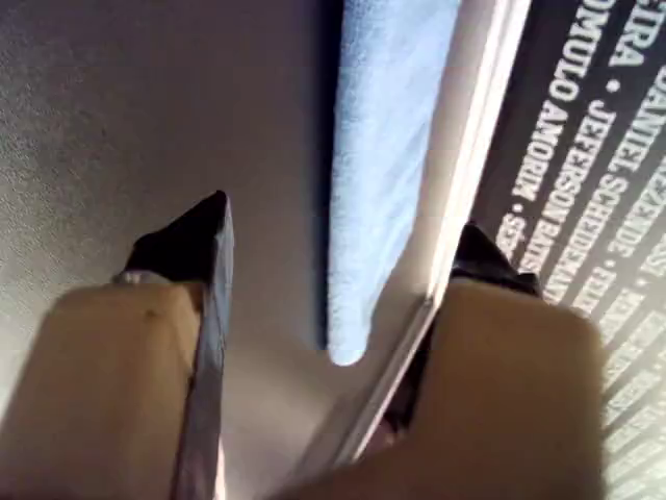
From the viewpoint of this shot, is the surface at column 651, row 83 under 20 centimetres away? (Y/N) N
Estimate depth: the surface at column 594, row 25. Around 51.2 centimetres
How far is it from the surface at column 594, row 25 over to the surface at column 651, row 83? Around 8.0 centimetres
